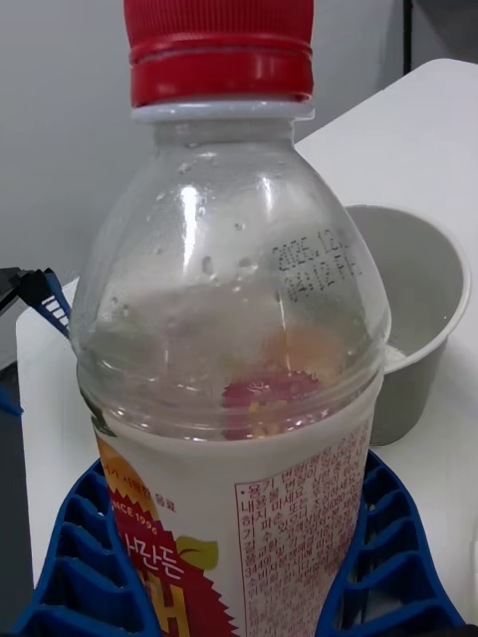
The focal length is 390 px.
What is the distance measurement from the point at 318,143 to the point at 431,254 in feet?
2.030

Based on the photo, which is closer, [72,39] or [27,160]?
[72,39]

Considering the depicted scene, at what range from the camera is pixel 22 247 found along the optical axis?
1.394 metres

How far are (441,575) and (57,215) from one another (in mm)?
1407

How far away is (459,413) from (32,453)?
62.8 centimetres

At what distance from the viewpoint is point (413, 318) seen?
0.466 metres

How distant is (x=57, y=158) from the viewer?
120.8 centimetres

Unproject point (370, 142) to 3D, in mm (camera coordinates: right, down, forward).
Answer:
(289, -380, 825)

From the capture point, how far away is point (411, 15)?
1.342m

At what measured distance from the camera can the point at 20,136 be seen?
1.140m

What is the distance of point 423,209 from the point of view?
0.667 meters

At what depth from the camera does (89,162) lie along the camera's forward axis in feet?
4.078

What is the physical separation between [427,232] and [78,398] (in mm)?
583

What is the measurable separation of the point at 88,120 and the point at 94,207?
29.2 cm

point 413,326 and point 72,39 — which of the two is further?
point 72,39

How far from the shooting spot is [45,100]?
42.79 inches

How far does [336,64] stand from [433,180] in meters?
0.908

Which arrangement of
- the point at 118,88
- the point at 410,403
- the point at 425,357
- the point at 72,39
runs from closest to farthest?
1. the point at 425,357
2. the point at 410,403
3. the point at 72,39
4. the point at 118,88

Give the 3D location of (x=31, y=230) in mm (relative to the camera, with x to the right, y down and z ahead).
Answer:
(-710, -319, 1356)

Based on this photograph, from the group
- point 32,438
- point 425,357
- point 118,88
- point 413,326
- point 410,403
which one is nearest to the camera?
point 425,357

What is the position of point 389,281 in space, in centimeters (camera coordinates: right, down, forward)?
(18.0, -4.7, 45.3)

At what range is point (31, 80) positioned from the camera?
104.8 centimetres
